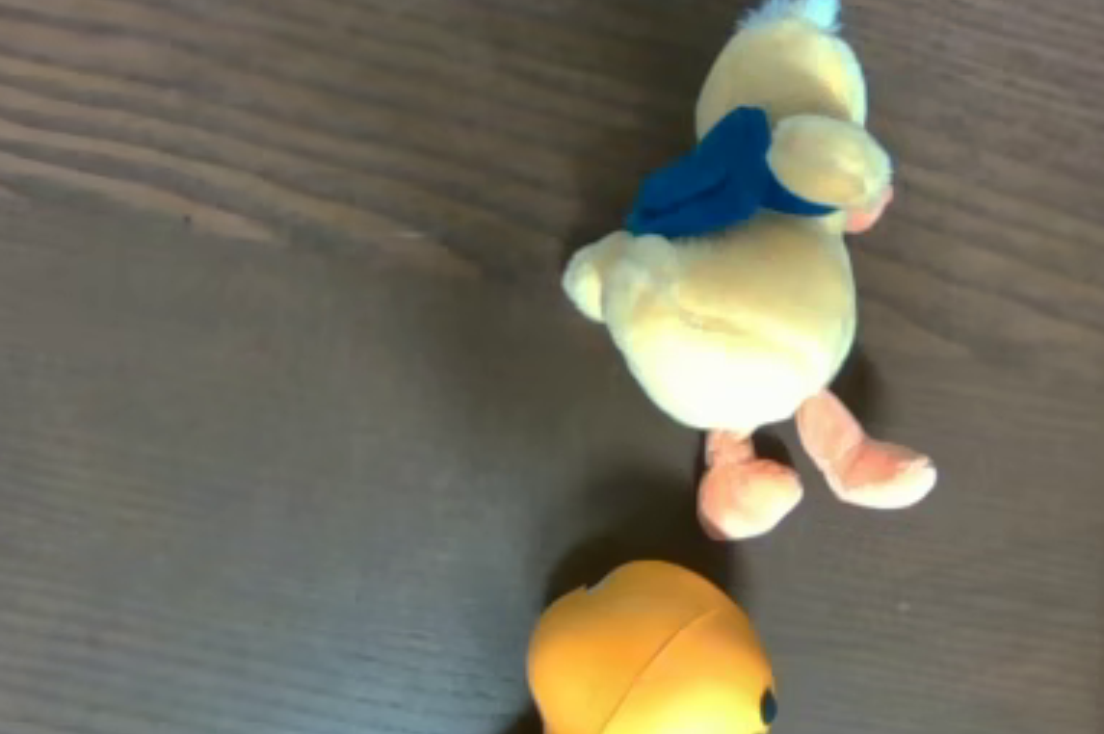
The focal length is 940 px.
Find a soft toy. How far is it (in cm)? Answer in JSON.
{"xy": [721, 296], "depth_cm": 23.6}
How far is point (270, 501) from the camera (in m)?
0.280
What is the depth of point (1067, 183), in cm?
31.5
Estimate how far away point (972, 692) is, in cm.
30.6
